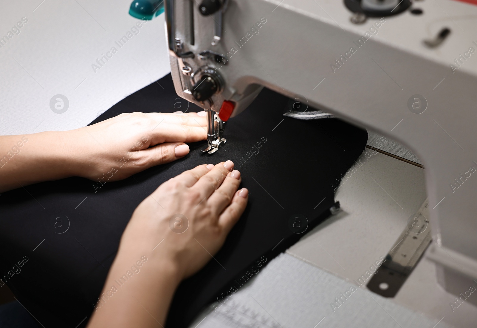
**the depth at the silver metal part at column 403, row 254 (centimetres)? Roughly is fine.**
53 cm

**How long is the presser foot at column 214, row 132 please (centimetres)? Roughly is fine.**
4 cm

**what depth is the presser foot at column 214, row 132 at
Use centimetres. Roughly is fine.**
60 cm

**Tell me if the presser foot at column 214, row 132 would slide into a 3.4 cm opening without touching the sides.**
Yep

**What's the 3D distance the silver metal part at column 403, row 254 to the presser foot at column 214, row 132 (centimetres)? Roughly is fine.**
21 cm

